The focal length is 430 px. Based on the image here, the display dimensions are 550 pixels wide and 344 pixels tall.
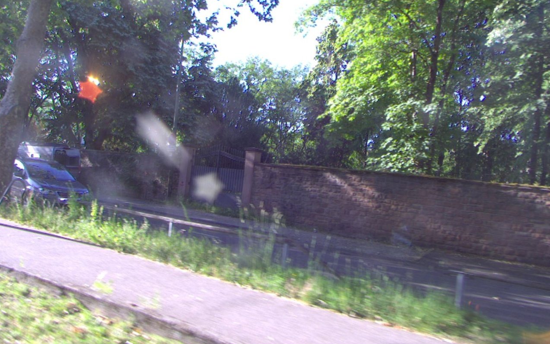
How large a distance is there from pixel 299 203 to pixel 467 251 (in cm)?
674

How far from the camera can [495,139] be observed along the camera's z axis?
34524mm

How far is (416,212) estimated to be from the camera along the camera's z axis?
15935 mm

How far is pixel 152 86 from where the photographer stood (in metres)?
28.8

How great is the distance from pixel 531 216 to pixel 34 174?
16.9m

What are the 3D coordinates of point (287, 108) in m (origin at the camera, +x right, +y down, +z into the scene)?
(1.31, -6.63, 46.80)

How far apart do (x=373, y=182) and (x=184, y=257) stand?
11474 millimetres

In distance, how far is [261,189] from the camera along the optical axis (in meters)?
19.6

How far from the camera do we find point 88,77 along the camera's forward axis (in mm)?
30618

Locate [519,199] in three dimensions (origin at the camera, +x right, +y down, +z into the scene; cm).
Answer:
(813, 89, 1452)

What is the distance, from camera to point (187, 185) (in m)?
22.4

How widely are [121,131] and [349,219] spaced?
23.6 meters

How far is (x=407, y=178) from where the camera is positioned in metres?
16.1

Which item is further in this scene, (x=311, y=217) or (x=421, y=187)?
(x=311, y=217)

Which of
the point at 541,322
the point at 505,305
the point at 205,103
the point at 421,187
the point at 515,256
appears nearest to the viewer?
the point at 541,322

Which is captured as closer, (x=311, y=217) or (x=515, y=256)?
(x=515, y=256)

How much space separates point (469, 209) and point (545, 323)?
349 inches

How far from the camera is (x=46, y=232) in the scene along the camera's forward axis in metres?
7.94

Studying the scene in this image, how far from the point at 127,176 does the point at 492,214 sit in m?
18.7

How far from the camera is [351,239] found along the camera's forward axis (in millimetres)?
16607

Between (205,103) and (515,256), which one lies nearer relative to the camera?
(515,256)

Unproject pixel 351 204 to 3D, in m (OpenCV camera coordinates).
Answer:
(3.03, 1.26, 17.15)

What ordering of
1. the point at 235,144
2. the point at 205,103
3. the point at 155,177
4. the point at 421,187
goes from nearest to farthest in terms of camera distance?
the point at 421,187 → the point at 155,177 → the point at 205,103 → the point at 235,144
